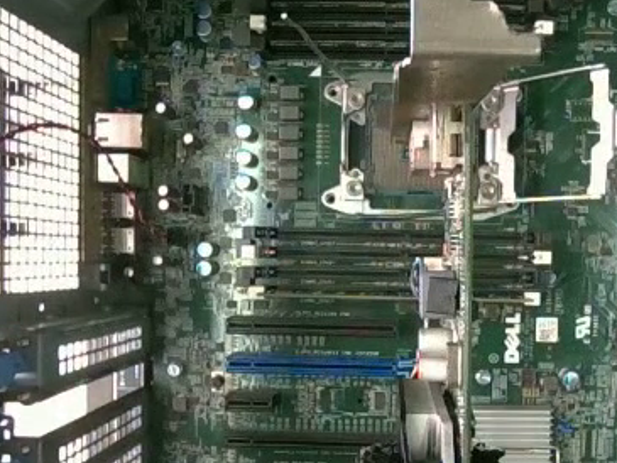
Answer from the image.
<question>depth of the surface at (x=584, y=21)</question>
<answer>Approx. 34 centimetres</answer>
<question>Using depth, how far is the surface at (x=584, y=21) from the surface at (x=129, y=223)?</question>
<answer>Approx. 26 centimetres</answer>
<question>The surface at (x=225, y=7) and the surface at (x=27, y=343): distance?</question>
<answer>Approx. 20 centimetres</answer>
